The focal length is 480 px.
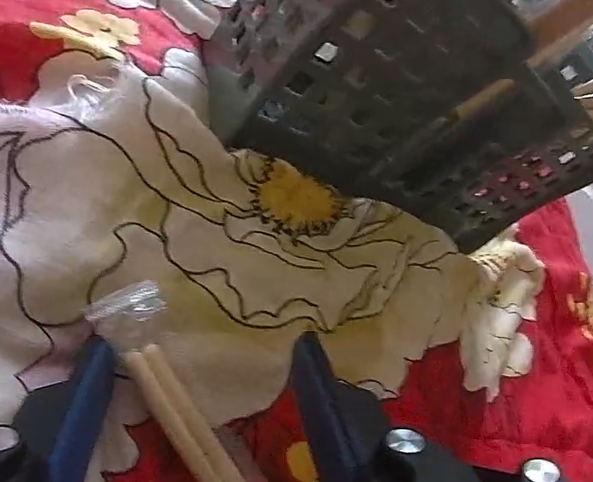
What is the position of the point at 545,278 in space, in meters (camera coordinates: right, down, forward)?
(0.182, 0.026, 0.313)

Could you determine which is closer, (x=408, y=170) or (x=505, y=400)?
(x=408, y=170)

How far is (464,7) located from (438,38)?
0.014 meters

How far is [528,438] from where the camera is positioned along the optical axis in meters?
0.232

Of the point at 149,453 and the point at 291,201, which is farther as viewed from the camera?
the point at 291,201

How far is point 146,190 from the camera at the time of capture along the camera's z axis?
12.9cm

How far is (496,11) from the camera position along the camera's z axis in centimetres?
12.4

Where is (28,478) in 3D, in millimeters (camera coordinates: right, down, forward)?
(-43, 41, 64)

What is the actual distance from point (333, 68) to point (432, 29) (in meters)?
0.033

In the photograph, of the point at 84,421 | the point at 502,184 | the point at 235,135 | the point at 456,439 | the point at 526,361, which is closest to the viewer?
the point at 84,421

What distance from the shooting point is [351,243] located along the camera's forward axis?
0.578 ft

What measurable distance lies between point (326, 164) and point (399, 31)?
0.061 meters

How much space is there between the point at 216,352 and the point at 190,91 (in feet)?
0.303

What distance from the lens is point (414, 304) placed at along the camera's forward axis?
0.623 ft

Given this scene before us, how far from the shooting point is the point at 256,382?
129 mm

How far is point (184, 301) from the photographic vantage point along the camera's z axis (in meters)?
0.125

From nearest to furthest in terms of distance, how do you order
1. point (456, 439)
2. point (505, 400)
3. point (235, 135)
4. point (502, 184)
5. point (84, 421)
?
point (84, 421) → point (235, 135) → point (456, 439) → point (502, 184) → point (505, 400)

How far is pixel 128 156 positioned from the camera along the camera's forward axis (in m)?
0.126

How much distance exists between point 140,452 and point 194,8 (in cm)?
17.8

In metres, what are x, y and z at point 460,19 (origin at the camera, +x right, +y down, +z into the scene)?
(0.052, -0.064, 0.127)

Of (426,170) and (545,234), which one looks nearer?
(426,170)

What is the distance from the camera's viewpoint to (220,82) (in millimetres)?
167

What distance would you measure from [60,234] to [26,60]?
0.055m
